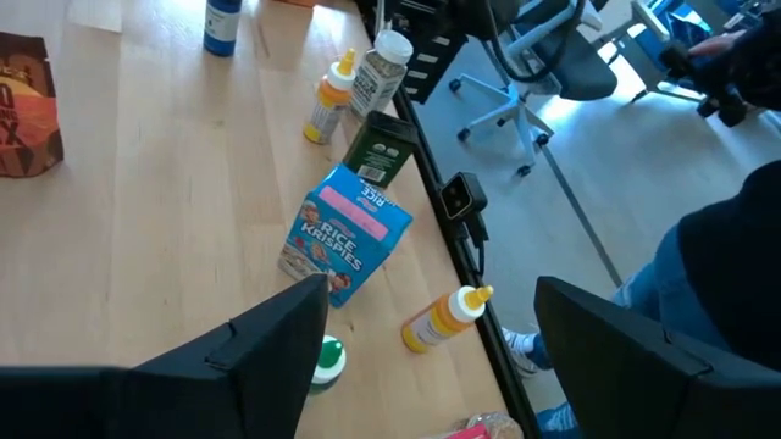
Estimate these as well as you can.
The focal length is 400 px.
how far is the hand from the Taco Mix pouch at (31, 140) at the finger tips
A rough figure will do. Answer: 34 cm
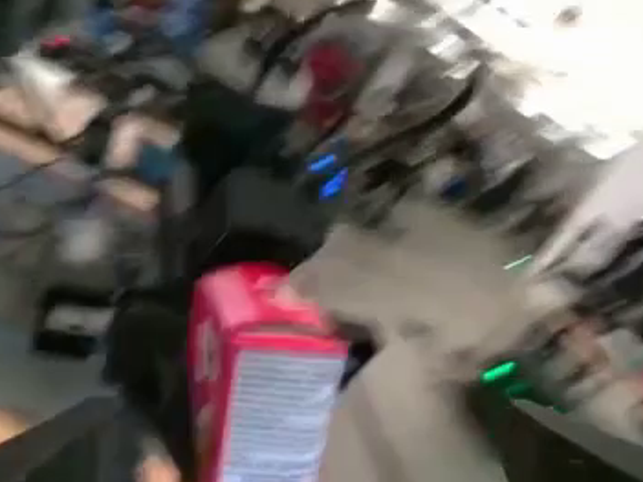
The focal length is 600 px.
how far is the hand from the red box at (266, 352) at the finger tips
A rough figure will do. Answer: 9 cm
